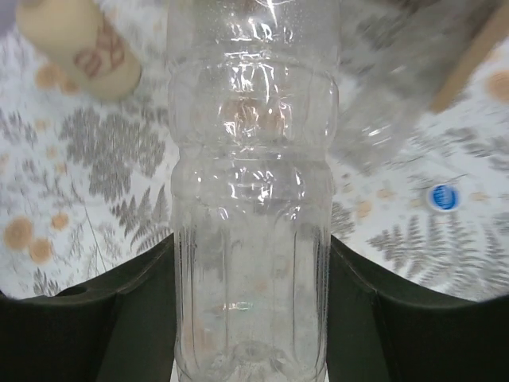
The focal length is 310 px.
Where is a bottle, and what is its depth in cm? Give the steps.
Location: (71, 31)
Opposite edges: (59, 64), (103, 15)
Apparent span = √((103 − 59)² + (64 − 15)²) = 66 px
Real span ≈ 6.9 cm
Depth = focal length × real span ÷ apparent span = 310 × 6.9 ÷ 66 = 32.4 cm
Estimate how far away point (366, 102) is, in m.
0.348
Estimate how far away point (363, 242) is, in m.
0.310
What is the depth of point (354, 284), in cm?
8.1
